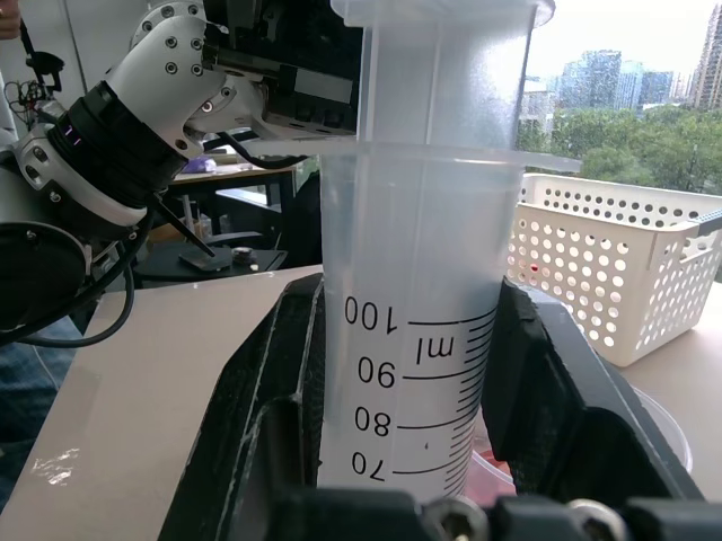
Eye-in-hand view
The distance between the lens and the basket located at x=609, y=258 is 36.9 cm.
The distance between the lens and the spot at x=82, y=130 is 22.4 cm.
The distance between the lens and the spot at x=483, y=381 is 8.8 cm.
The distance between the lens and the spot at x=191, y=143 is 23.5 cm.
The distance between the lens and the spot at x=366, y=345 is 8.0 cm.
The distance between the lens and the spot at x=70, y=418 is 36.1 cm.
